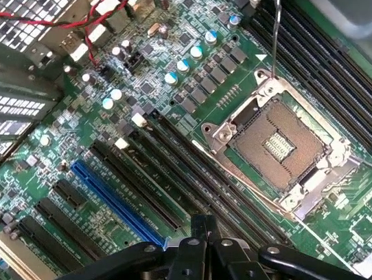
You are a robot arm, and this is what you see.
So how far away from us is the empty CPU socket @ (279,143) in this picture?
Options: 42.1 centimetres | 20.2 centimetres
20.2 centimetres
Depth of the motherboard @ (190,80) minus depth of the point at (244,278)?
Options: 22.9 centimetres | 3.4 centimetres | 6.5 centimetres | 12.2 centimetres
12.2 centimetres
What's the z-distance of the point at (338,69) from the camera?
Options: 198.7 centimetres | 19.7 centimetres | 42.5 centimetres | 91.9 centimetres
19.7 centimetres
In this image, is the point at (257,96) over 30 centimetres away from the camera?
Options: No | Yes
No
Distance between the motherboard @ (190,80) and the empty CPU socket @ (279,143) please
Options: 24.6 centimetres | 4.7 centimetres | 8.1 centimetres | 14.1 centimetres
8.1 centimetres
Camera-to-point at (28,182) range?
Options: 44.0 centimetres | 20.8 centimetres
20.8 centimetres
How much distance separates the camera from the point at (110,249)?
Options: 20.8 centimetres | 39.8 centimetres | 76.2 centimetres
20.8 centimetres
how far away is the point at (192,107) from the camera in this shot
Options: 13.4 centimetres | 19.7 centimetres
19.7 centimetres
